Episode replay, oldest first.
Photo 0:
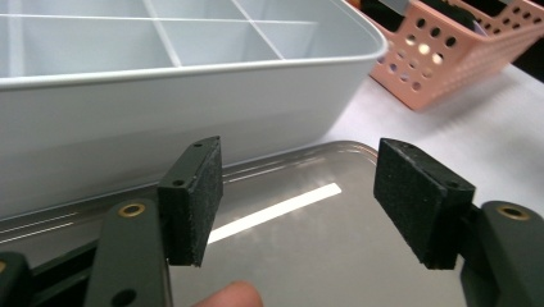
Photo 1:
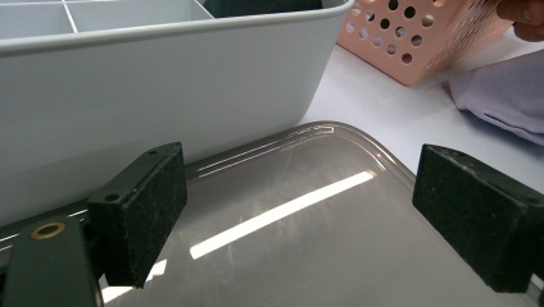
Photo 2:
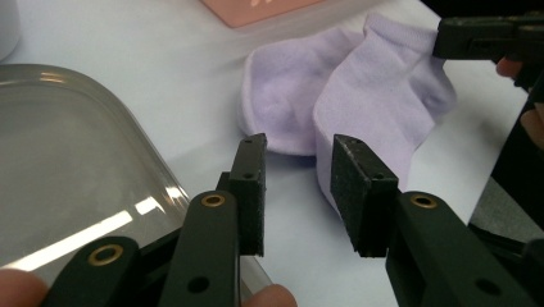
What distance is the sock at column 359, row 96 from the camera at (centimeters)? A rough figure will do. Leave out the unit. 17
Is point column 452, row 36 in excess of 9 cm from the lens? Yep
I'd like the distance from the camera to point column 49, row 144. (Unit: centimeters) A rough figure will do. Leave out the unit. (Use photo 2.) 11
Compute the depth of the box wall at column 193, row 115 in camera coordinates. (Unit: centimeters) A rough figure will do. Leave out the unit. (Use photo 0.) 12
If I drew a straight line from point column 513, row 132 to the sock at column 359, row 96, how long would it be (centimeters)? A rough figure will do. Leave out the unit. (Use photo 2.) 22
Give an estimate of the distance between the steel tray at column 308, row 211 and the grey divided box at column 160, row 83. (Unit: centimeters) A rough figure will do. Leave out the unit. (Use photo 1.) 9
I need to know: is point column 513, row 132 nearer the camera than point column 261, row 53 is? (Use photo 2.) Nope
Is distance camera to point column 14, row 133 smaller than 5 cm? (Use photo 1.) Nope
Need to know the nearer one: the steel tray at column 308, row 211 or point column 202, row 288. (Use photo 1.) point column 202, row 288
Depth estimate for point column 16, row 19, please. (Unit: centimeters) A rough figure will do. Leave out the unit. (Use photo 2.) 12
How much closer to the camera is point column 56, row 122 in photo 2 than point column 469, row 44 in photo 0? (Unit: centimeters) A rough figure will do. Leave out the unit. 11
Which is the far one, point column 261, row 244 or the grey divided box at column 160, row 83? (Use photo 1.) point column 261, row 244
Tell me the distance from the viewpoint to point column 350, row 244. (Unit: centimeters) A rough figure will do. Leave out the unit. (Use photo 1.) 13
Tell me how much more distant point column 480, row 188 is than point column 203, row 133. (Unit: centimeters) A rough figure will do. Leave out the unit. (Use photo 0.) 9
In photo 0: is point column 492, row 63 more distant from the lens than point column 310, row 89 Yep
